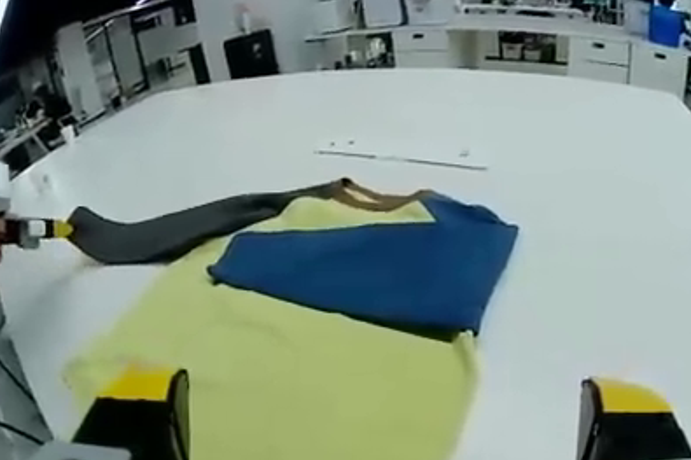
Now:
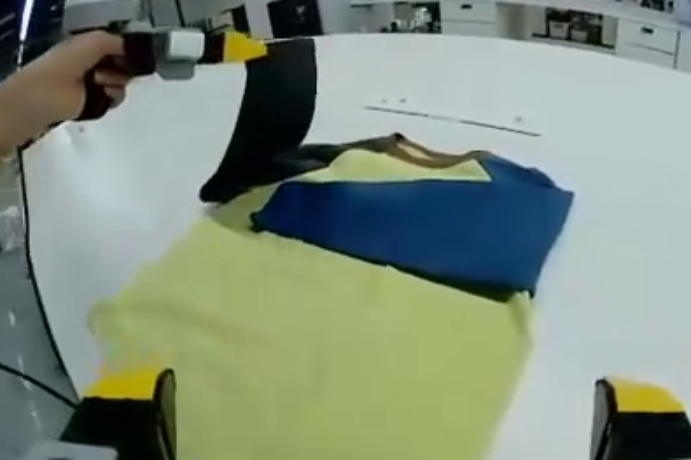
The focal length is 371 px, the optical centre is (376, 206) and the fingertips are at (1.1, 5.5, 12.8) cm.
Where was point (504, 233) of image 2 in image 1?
[448, 273]
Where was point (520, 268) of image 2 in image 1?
[465, 308]
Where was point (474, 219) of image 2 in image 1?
[419, 261]
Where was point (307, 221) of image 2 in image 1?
[259, 272]
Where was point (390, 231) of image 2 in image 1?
[339, 278]
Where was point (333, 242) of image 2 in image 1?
[284, 291]
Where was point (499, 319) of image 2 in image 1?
[445, 358]
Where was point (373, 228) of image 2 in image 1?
[322, 276]
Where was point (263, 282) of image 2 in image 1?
[221, 333]
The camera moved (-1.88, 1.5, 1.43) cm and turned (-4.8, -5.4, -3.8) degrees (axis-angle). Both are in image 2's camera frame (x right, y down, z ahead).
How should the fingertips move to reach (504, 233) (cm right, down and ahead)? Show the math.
Same point in image 1: (448, 273)
Lens distortion: too large to triangulate
Depth ≈ 30.9 cm
Right of the camera ≈ 11.1 cm
Down from the camera ≈ 2.3 cm
From the fingertips = (right, down, depth) - fingertips = (11.1, 2.3, 30.9) - (1.1, 5.5, 12.8) = (10.0, -3.2, 18.1) cm
Between the fingers? no
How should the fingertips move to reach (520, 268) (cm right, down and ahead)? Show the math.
Same point in image 1: (465, 308)
Lens distortion: too large to triangulate
Depth ≈ 27.4 cm
Right of the camera ≈ 11.3 cm
Down from the camera ≈ 4.9 cm
From the fingertips = (right, down, depth) - fingertips = (11.3, 4.9, 27.4) - (1.1, 5.5, 12.8) = (10.2, -0.6, 14.6) cm
Between the fingers? no
